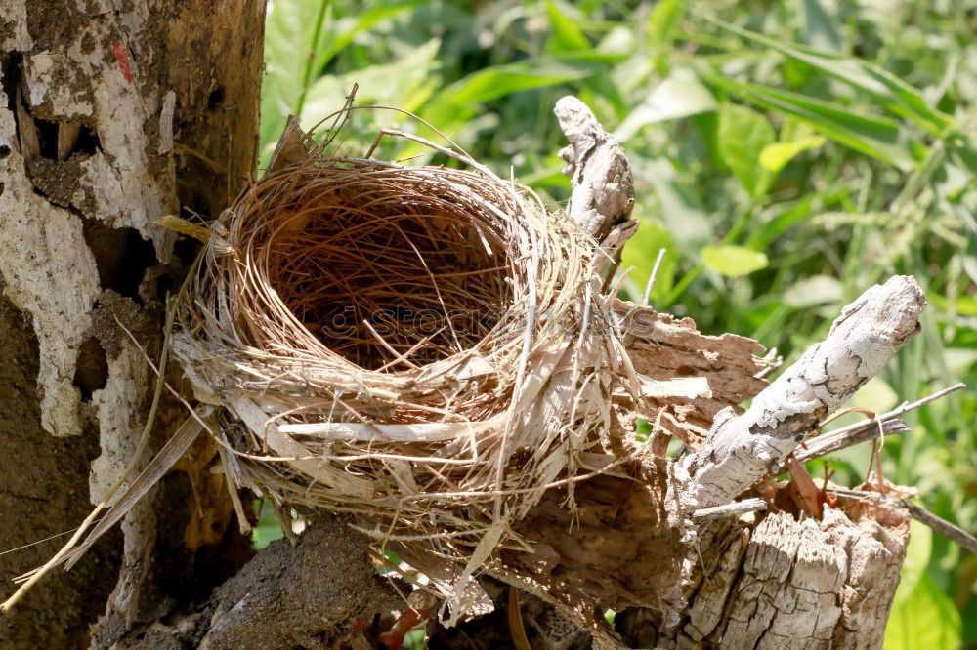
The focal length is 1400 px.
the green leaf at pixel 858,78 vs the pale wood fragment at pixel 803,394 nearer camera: The pale wood fragment.
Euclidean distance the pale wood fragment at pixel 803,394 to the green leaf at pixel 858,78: 31.8 cm.
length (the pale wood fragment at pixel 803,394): 8.8 cm.
